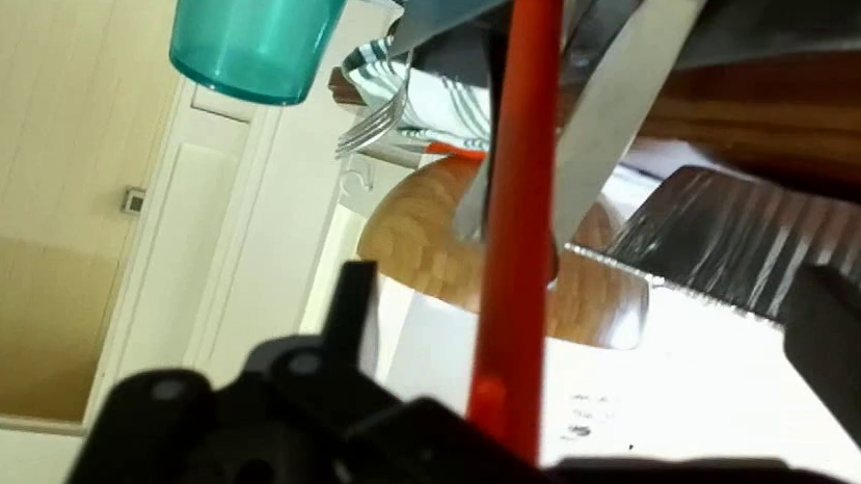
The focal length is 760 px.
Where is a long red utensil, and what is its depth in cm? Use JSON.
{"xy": [511, 325], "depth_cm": 13.6}
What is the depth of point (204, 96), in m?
2.062
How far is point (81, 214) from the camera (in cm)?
290.0
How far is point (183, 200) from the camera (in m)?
2.079
